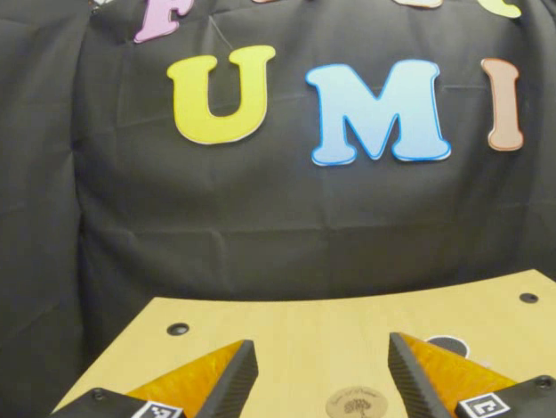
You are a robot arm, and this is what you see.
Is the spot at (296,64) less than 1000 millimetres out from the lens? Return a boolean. true
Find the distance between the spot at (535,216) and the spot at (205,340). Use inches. ~44.0 inches
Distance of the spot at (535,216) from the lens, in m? The camera is 0.700 metres from the spot at (535,216).
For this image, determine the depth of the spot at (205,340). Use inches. Close to 21.9 inches.
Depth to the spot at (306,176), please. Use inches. 31.9 inches or so.
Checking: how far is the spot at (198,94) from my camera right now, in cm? The camera is 81.3 centimetres from the spot at (198,94).
